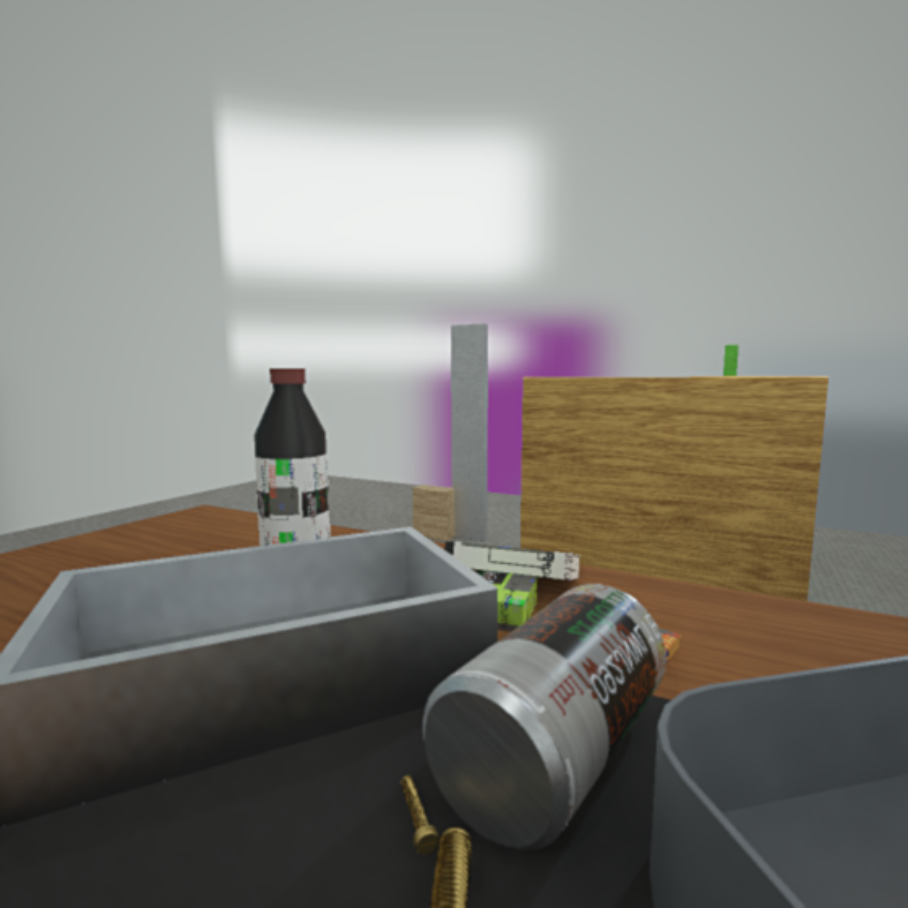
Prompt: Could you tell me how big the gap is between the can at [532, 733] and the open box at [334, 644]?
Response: 2.0 centimetres

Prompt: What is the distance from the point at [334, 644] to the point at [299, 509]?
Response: 20.6 centimetres

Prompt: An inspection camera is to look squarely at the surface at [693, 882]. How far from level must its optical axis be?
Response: 0°

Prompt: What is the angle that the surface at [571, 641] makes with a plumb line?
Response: 73°

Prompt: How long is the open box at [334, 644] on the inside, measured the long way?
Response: 21.3 centimetres

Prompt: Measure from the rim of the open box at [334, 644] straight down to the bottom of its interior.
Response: 5.2 centimetres

